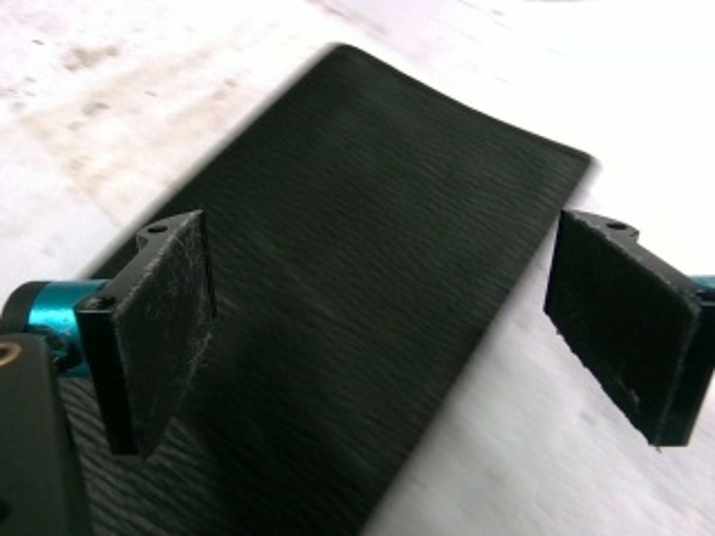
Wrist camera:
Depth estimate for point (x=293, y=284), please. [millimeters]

139

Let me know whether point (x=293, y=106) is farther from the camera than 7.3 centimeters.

Yes.

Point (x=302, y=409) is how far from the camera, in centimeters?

12.2

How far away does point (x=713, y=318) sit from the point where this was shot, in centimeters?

6.9

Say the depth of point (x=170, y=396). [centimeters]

8.7

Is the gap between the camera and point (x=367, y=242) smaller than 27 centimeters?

Yes.

